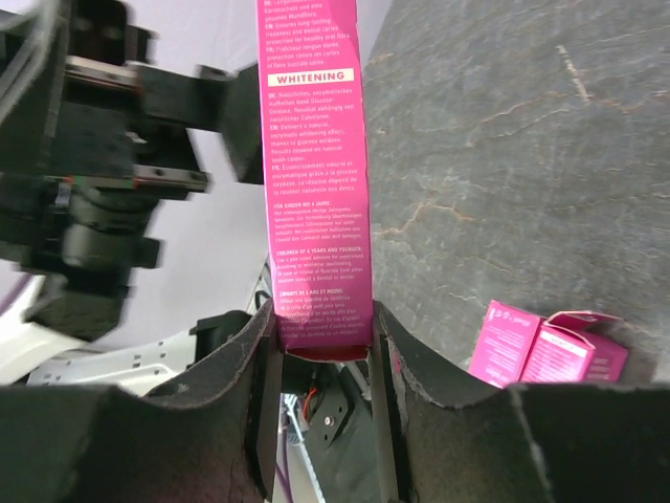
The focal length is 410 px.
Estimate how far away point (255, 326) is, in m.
0.12
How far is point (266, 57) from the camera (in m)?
0.12
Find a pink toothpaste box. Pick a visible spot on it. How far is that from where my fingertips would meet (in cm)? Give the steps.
Where the fingertips would meet: pixel (327, 309), depth ≈ 14.9 cm
Pink toothpaste box: pixel (312, 119), depth ≈ 12.4 cm
Ahead = object depth - fingertip depth = 12.4 - 14.9 = -2.5 cm
Right of the fingertips ≈ -0.4 cm
Down from the fingertips ≈ -6.1 cm
Total distance = √(ahead² + right² + down²) = √((-2.5)² + (-0.4)² + (-6.1)²) = 6.6 cm
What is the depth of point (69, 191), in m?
0.27
